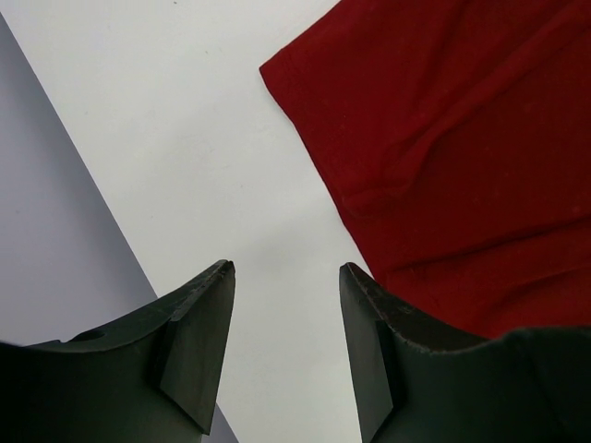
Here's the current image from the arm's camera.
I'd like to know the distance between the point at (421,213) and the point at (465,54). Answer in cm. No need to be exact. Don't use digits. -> nine centimetres
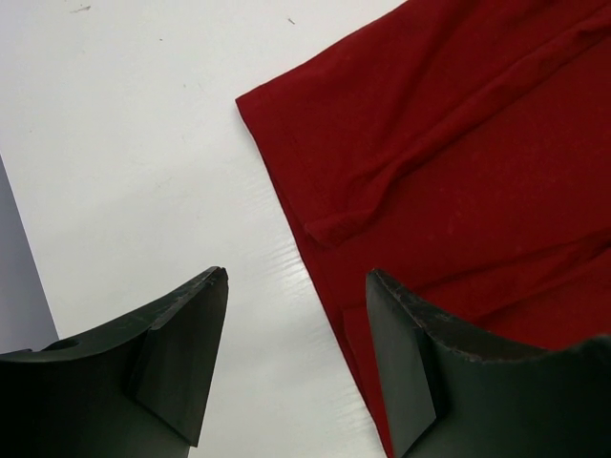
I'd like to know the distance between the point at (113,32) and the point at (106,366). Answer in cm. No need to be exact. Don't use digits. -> thirty-two centimetres
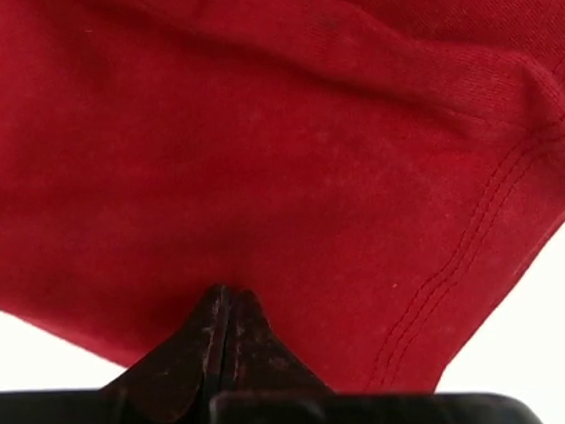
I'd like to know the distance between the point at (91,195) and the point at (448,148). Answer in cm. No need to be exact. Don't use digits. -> nine centimetres
